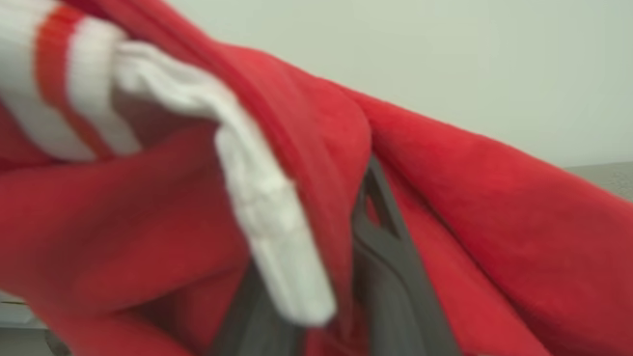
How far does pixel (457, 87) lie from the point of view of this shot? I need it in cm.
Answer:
Around 52.7 cm.
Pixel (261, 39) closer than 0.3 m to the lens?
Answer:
No.
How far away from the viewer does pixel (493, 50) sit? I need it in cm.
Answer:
Around 49.6 cm.
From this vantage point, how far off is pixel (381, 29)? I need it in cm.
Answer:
Around 51.8 cm.
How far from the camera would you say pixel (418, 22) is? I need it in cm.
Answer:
Around 50.4 cm.
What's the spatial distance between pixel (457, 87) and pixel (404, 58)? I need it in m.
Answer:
Around 0.070 m.
